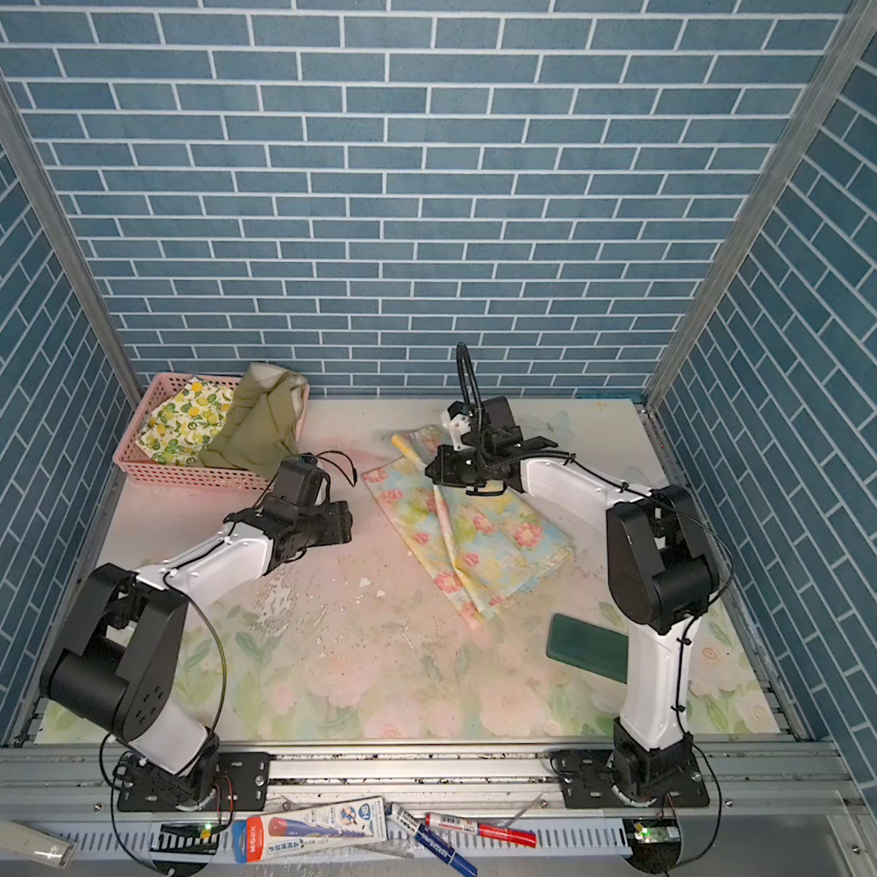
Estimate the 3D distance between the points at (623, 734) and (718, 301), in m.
0.826
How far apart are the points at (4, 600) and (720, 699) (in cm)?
110.6
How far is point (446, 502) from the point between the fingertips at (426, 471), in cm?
7.0
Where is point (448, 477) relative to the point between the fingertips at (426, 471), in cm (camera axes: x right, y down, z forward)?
2.7, 0.5, -10.2
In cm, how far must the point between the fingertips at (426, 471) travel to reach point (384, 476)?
12.8
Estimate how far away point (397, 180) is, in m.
0.897
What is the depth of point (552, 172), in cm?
89.0
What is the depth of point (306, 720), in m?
0.810
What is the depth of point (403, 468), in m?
1.105
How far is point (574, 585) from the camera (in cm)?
95.4
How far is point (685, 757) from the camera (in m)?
0.664
